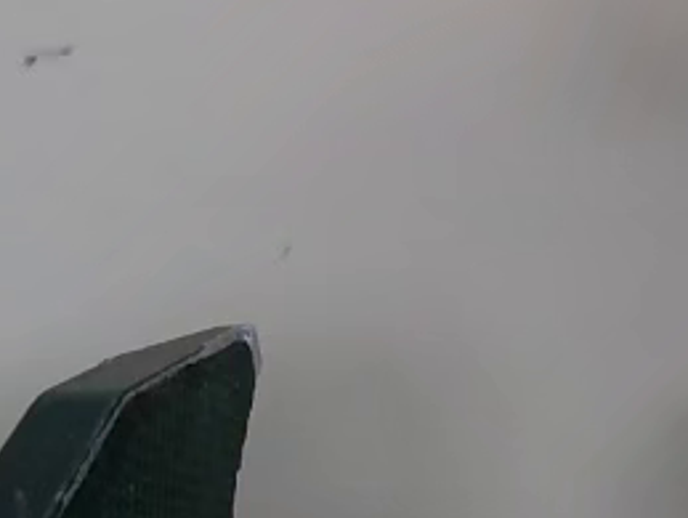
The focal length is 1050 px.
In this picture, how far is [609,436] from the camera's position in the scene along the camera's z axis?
150 mm

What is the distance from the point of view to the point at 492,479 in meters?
0.148

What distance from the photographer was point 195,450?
8.9 cm

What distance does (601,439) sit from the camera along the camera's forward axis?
150 mm

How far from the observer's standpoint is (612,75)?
0.203 meters
